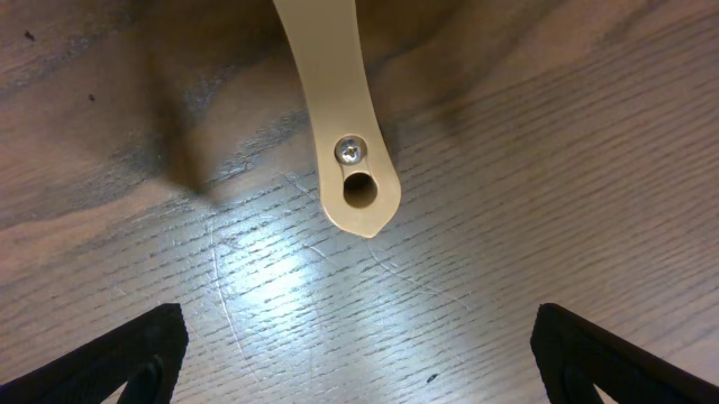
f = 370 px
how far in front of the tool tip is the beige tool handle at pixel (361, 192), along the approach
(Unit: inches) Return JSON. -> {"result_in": 1.3}
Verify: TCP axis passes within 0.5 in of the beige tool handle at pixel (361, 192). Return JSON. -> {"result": false}
